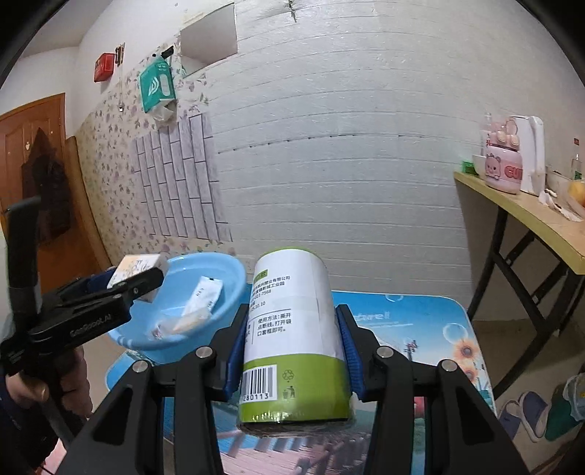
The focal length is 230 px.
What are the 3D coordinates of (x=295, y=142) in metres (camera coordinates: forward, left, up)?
(0.712, -0.010, 0.376)

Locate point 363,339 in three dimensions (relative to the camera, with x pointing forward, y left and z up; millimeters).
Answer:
(85, -29, -37)

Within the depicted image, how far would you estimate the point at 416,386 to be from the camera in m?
0.061

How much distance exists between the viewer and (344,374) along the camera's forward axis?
77mm

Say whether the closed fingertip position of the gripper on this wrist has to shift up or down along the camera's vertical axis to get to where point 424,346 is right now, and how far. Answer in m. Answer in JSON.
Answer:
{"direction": "down", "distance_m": 0.109}

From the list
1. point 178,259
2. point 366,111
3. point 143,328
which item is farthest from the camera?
point 366,111

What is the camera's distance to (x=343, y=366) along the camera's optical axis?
7.9 centimetres

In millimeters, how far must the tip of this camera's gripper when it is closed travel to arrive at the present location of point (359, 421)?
188

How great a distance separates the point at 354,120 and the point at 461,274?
0.716 meters

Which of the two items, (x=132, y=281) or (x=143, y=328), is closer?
(x=132, y=281)

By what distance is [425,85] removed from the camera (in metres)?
0.470

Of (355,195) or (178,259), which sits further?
(355,195)

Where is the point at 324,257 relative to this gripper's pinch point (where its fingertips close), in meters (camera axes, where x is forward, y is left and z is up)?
(0.762, -0.123, 0.010)

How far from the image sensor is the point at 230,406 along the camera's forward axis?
8.89 inches

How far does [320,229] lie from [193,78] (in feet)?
2.831

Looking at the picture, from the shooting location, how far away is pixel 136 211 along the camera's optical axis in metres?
1.166

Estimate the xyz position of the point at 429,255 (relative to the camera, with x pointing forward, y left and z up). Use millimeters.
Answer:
(736, -517, -18)

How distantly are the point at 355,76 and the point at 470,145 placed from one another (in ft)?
1.444

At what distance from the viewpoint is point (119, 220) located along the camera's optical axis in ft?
4.280

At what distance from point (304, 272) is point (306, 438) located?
20.9 cm

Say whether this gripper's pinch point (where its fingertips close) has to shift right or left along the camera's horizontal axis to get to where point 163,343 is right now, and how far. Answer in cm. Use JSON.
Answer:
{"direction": "left", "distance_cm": 15.0}

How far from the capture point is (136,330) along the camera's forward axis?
313mm

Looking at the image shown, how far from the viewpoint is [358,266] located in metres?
0.861

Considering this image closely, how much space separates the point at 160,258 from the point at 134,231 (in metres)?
1.465

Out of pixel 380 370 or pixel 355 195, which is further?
pixel 355 195

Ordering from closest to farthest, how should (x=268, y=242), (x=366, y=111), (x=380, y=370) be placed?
(x=380, y=370) → (x=366, y=111) → (x=268, y=242)

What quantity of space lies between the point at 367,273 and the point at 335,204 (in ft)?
1.000
